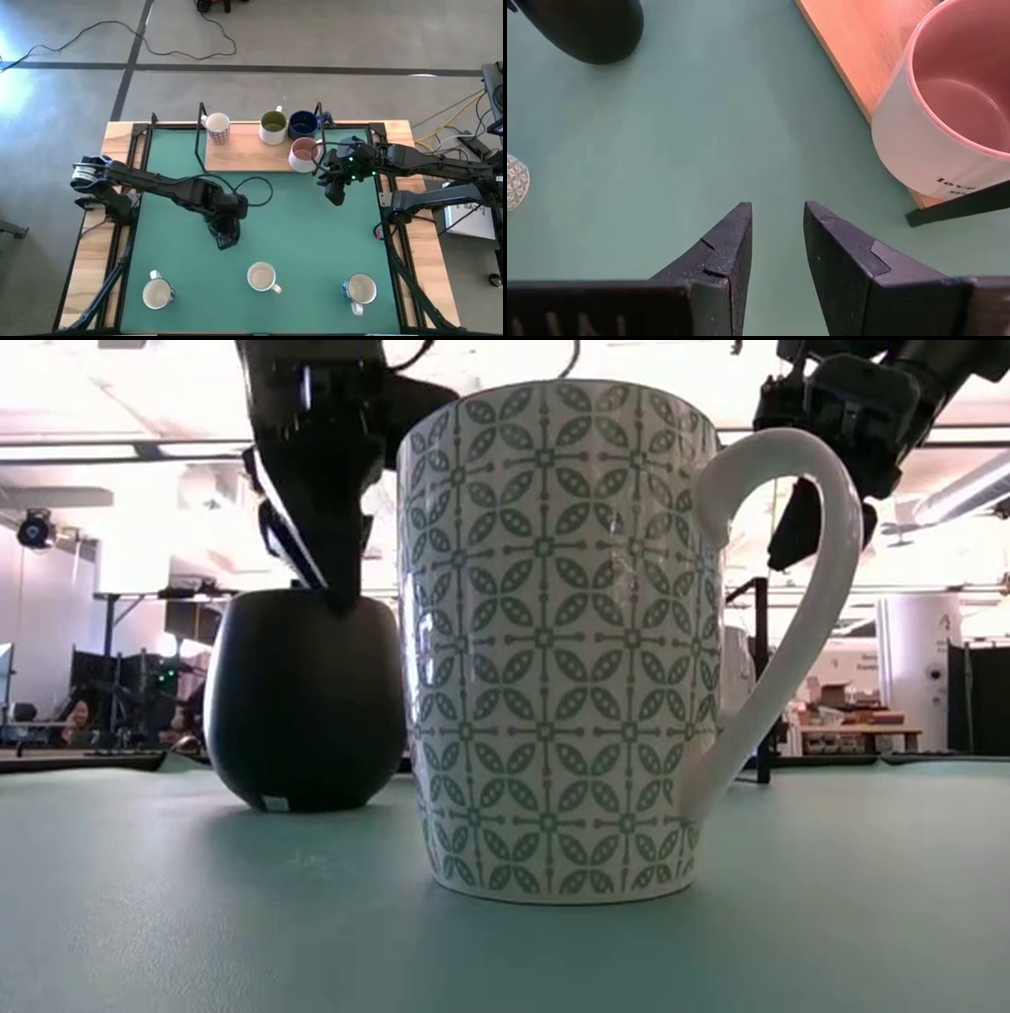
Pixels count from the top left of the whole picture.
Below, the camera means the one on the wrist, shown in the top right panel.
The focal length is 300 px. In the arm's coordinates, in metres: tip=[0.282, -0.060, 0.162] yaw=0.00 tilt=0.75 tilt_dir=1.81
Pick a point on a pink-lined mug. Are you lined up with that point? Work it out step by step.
Pink-lined mug: at (967, 103)
Spot straight below the gripper: (809, 256)
Offset right in the image ≈ 0.123 m
Offset up in the image ≈ 0.100 m
Image right, in the arm's axes = (cos(yaw), sin(yaw)) = (cos(0.00), sin(0.00)) = (1.000, 0.000)
Image up, in the arm's axes = (-sin(yaw), cos(yaw)) = (0.000, 1.000)
Move = offset right × image right + offset up × image up = 0.123 × (1.000, 0.000) + 0.100 × (0.000, 1.000) = (0.123, 0.100) m
Target = tip + move = (0.282, -0.060) + (0.123, 0.100) = (0.405, 0.040) m
Length of the move = √(0.123² + 0.100²) = 0.159 m
Lined up (within 0.02 m)? 0.159 ≥ 0.02, so no
